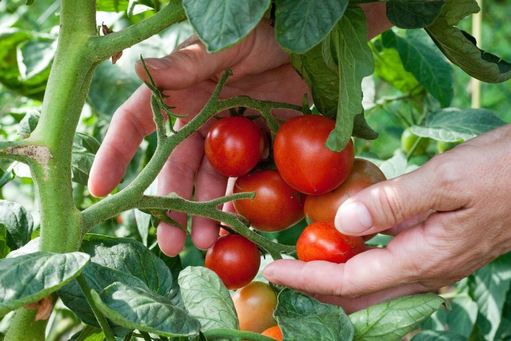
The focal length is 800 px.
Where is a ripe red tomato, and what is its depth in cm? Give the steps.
Pixel: (343, 191)
Endpoints: (308, 216), (377, 166)
Size in the image = √((377 − 308)² + (216 − 166)²) = 85 px
Real size ≈ 4.1 cm
Depth = focal length × real size ÷ size in the image = 800 × 4.1 ÷ 85 = 38.6 cm
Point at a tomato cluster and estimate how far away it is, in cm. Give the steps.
Pixel: (286, 190)
Endpoints: (219, 276), (334, 121)
Size in the image = √((334 − 219)² + (276 − 121)²) = 193 px
Real size ≈ 9.5 cm
Depth = focal length × real size ÷ size in the image = 800 × 9.5 ÷ 193 = 39.4 cm
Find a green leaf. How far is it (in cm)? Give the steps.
Pixel: (348, 71)
Endpoints: (340, 150), (352, 5)
Size in the image = √((352 − 340)² + (150 − 5)²) = 145 px
Real size ≈ 5.8 cm
Depth = focal length × real size ÷ size in the image = 800 × 5.8 ÷ 145 = 32.0 cm
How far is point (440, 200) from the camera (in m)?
0.36
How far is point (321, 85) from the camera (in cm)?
36.9
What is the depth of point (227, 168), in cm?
41.0
